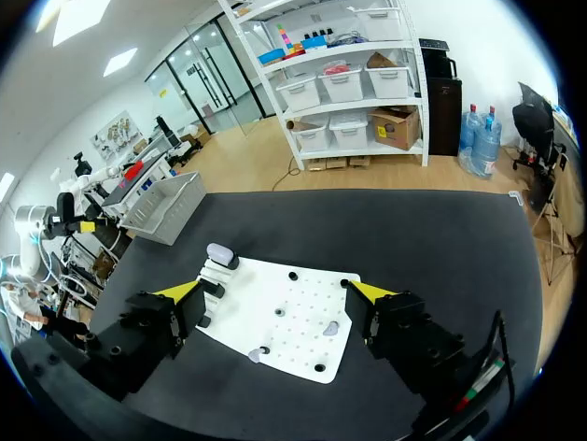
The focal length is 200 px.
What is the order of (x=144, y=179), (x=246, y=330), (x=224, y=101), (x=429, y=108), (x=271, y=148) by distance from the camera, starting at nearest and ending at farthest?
(x=246, y=330), (x=429, y=108), (x=144, y=179), (x=271, y=148), (x=224, y=101)

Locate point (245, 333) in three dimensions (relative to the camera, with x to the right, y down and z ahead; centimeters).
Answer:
(-6.8, 16.9, 25.5)

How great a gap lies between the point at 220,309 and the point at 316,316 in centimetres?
16.3

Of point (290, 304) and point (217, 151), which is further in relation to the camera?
point (217, 151)

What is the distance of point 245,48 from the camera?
101.7 centimetres

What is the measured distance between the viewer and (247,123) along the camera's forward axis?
11.510ft

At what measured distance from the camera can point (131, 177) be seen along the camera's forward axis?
1.401 meters

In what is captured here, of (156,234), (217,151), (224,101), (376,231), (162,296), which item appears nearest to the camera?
(162,296)

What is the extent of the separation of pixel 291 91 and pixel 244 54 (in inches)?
94.36

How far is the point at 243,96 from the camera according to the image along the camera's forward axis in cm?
312.3

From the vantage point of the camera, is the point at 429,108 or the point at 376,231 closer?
the point at 376,231

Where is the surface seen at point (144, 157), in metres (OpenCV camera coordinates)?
(-2.986, -1.261, 2.987)

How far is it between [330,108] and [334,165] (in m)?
0.539

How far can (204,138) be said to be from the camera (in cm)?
363.3

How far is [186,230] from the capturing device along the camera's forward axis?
49.2 centimetres

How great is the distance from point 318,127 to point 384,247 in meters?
1.464

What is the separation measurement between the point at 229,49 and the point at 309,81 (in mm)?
2593

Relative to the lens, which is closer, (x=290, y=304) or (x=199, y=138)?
(x=290, y=304)

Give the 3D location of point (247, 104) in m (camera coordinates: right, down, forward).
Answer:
(-0.848, -2.224, 3.235)

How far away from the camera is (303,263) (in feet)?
1.034

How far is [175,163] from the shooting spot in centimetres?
339.2

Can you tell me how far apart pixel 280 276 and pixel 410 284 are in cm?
19.8

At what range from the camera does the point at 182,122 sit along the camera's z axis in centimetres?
378.0
